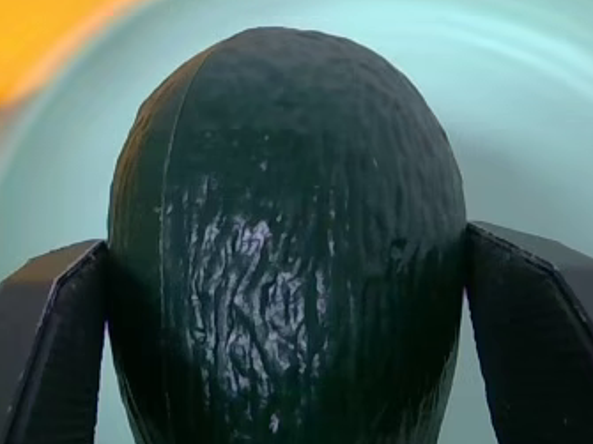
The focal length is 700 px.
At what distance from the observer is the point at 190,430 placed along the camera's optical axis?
0.257 ft

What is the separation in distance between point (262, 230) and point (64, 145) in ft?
0.326

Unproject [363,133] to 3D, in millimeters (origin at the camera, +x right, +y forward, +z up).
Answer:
(9, 92, 11)

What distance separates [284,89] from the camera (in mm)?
94

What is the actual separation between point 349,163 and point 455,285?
0.077ft

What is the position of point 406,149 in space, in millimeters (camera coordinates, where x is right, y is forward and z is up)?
(15, 96, 10)

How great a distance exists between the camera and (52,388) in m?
0.069

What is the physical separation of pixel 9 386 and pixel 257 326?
27mm

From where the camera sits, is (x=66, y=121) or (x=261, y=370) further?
(x=66, y=121)

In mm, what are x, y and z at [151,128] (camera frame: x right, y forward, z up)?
(-20, 96, 13)

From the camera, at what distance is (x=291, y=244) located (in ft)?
0.266

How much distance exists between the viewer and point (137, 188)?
9.1 cm

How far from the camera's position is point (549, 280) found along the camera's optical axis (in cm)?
8.0

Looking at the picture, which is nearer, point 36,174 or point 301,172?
point 301,172

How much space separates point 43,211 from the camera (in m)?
0.156

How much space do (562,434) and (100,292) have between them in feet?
0.185

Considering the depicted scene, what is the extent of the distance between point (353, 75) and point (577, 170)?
10.1 centimetres

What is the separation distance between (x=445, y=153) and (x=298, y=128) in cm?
2.8

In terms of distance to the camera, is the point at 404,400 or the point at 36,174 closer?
the point at 404,400

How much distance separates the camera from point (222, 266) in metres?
0.081

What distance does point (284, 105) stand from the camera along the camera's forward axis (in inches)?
3.61
